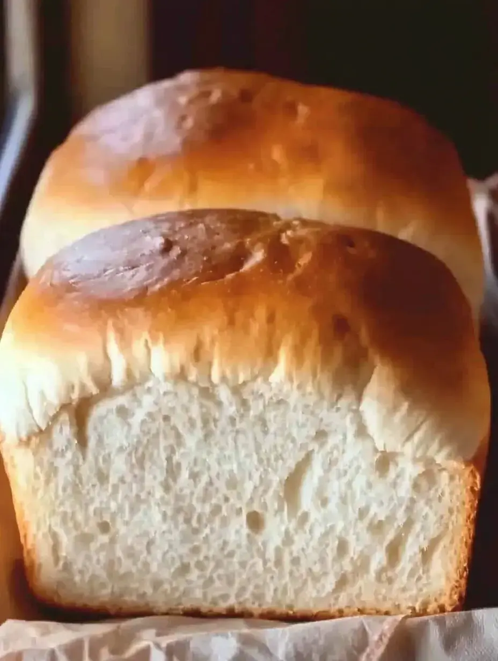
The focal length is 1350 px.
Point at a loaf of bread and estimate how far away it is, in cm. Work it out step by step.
Position in the image: (259, 165)
Opposite edges: (54, 155), (464, 178)
Size in pixels = sqrt((464 - 54)^2 + (178 - 155)^2) = 411 px
Actual size ≈ 10.8 cm
Distance from the camera = focal length * actual size / size in pixels = 1350 * 10.8 / 411 = 35.5 cm
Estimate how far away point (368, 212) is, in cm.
34.3
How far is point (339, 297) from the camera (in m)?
0.294
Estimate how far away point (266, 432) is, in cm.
29.6
